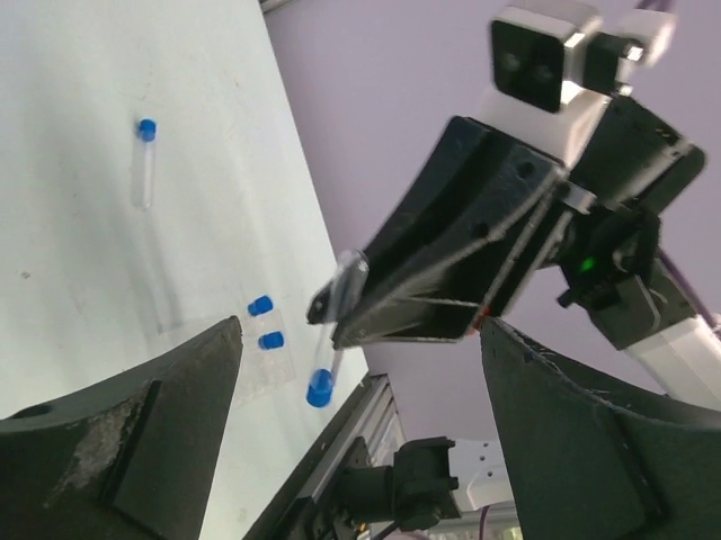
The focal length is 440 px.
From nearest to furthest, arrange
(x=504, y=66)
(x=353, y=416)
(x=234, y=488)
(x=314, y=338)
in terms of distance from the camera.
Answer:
1. (x=504, y=66)
2. (x=234, y=488)
3. (x=314, y=338)
4. (x=353, y=416)

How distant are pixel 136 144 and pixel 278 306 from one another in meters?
0.236

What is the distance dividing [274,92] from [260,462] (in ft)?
1.797

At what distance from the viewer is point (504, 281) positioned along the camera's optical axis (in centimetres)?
22.9

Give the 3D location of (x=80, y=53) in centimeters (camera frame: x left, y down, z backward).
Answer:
(22.2, -17.2, -34.0)

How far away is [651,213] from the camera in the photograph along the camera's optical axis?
0.269 m

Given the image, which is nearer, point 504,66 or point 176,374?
point 176,374

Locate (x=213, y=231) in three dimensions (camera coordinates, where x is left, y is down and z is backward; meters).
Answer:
(0.153, -0.043, -0.446)

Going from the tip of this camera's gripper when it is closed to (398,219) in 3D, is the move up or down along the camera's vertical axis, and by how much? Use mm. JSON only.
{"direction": "up", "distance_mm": 43}

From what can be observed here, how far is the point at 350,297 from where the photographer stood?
0.610 feet

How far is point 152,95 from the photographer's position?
41.1cm

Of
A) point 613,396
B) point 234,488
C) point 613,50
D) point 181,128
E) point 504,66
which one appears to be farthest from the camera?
point 181,128

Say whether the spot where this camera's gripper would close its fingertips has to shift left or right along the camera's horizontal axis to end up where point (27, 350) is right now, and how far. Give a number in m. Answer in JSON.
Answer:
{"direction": "left", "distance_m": 0.189}

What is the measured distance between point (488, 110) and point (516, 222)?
0.203 feet

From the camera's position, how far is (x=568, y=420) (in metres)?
0.084

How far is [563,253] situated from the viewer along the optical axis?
0.917ft

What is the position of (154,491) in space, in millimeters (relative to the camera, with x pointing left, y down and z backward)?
(42, 44, -87)

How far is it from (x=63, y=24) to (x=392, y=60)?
1.762 ft

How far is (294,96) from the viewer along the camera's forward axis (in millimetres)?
805

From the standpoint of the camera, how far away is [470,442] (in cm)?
51.1

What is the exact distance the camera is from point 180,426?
0.100 meters

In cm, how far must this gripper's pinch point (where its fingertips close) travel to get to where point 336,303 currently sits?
4.0

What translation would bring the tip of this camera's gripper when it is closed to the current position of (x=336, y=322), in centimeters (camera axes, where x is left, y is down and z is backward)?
(1.0, 0.4, -4.3)

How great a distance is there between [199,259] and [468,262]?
0.930ft

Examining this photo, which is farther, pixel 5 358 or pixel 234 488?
pixel 234 488

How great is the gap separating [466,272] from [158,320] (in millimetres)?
250

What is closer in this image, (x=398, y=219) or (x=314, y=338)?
(x=398, y=219)
